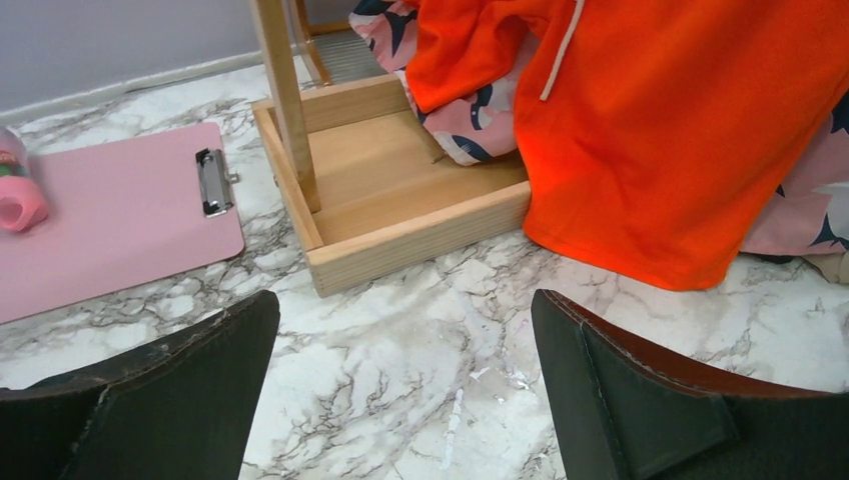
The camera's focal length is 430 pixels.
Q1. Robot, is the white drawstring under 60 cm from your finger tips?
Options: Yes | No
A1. Yes

